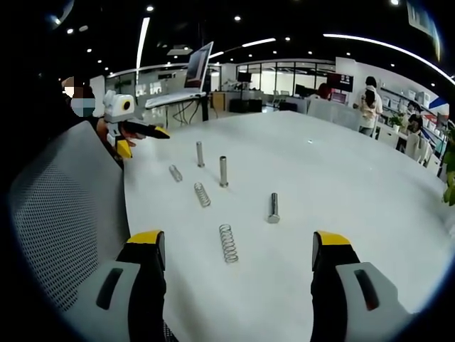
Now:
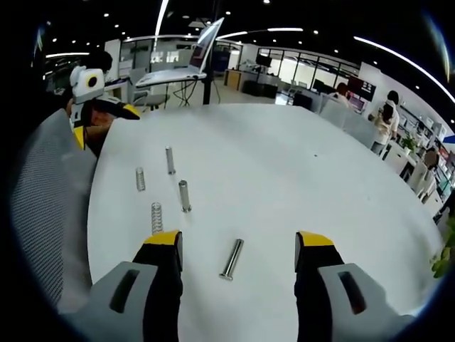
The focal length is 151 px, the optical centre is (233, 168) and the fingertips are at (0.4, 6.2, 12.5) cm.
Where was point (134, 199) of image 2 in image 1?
[174, 188]
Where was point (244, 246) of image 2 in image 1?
[279, 197]
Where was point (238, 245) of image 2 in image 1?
[274, 197]
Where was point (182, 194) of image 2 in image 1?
[222, 169]
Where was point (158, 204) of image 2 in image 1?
[199, 185]
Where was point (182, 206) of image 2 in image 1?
[220, 183]
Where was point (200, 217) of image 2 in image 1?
[238, 189]
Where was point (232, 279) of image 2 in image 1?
[279, 220]
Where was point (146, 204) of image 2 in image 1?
[186, 188]
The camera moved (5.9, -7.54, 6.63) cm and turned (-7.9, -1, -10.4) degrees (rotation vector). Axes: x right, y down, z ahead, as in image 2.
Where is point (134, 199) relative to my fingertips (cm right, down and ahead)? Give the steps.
Match in image 1: (174, 188)
Lens distortion: too large to triangulate
Depth ≈ 21.6 cm
Right of the camera ≈ -17.0 cm
Down from the camera ≈ 5.3 cm
Offset = (right, down, depth) - fingertips = (-17.0, 5.3, 21.6) - (0.4, 6.2, 12.5) = (-17.4, -0.9, 9.1) cm
Between the fingers? no
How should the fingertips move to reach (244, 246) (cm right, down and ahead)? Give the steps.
Match in image 1: (279, 197)
Lens distortion: too large to triangulate
Depth ≈ 19.0 cm
Right of the camera ≈ 1.6 cm
Down from the camera ≈ 10.8 cm
Offset = (right, down, depth) - fingertips = (1.6, 10.8, 19.0) - (0.4, 6.2, 12.5) = (1.2, 4.6, 6.5) cm
Between the fingers? no
